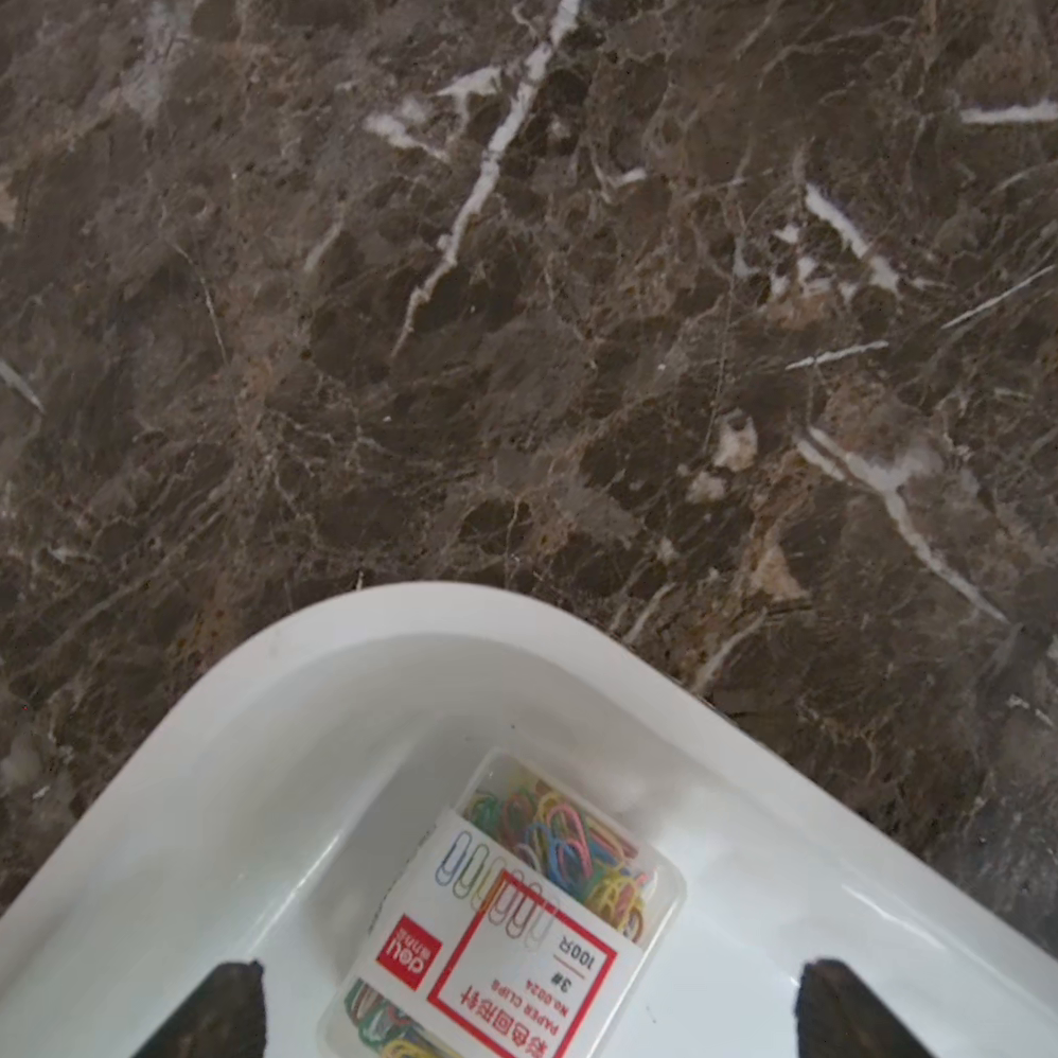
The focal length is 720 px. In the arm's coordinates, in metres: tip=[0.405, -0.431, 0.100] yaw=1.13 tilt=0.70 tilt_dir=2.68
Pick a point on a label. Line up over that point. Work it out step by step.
Label: pixel (490, 955)
Where the gripper would land: (523, 922)
Gap right in the image ≈ -0.006 m
Gap up in the image ≈ -0.006 m
Image right, in the arm's axes = (cos(yaw), sin(yaw)) = (cos(1.13), sin(1.13)) = (0.427, 0.904)
Image up, in the arm's axes = (-sin(yaw), cos(yaw)) = (-0.904, 0.427)
Move = gap right · image right + gap up · image up = -0.006 · (0.427, 0.904) + (-0.006) · (-0.904, 0.427) = (0.003, -0.008) m
Goal = tip + move = (0.405, -0.431) + (0.003, -0.008) = (0.408, -0.439) m
Length of the move = √(0.003² + (-0.008)²) = 0.009 m
Already lined up (within 0.02 m)? 0.009 < 0.02, so yes
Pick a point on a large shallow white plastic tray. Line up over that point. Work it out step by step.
Large shallow white plastic tray: pixel (81, 973)
Where the gripper would land: (523, 922)
Gap right in the image ≈ -0.077 m
Gap up in the image ≈ -0.004 m
Image right, in the arm's axes = (cos(yaw), sin(yaw)) = (cos(1.13), sin(1.13)) = (0.427, 0.904)
Image up, in the arm's axes = (-sin(yaw), cos(yaw)) = (-0.904, 0.427)
Move = gap right · image right + gap up · image up = -0.077 · (0.427, 0.904) + (-0.004) · (-0.904, 0.427) = (-0.029, -0.071) m
Goal = tip + move = (0.405, -0.431) + (-0.029, -0.071) = (0.376, -0.502) m
Length of the move = √((-0.029)² + (-0.071)²) = 0.077 m
Already lined up (within 0.02 m)? 0.077 ≥ 0.02, so no
